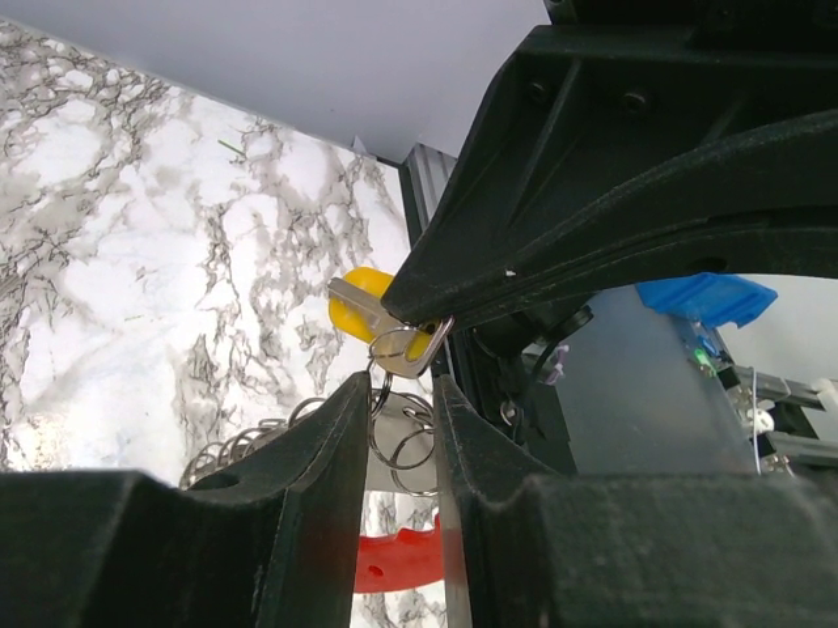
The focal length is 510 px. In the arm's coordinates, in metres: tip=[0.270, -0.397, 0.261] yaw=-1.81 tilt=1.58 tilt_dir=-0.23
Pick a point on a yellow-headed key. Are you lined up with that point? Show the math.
Yellow-headed key: at (356, 308)
Going straight down, the gripper lands at: (400, 384)
Gap right in the picture ~ -0.016 m
Gap up in the picture ~ 0.023 m
Picture right, in the arm's axes = (cos(yaw), sin(yaw)) = (cos(-1.81), sin(-1.81)) = (-0.237, -0.972)
Picture up, in the arm's axes = (-sin(yaw), cos(yaw)) = (0.972, -0.237)
Move = gap right * picture right + gap up * picture up = -0.016 * (-0.237, -0.972) + 0.023 * (0.972, -0.237) = (0.026, 0.010) m
New position = tip + move = (0.270, -0.397) + (0.026, 0.010) = (0.296, -0.387) m
Distance to move = sqrt(0.026**2 + 0.010**2) = 0.028 m
Lined up (within 0.02 m)? 0.028 >= 0.02, so no
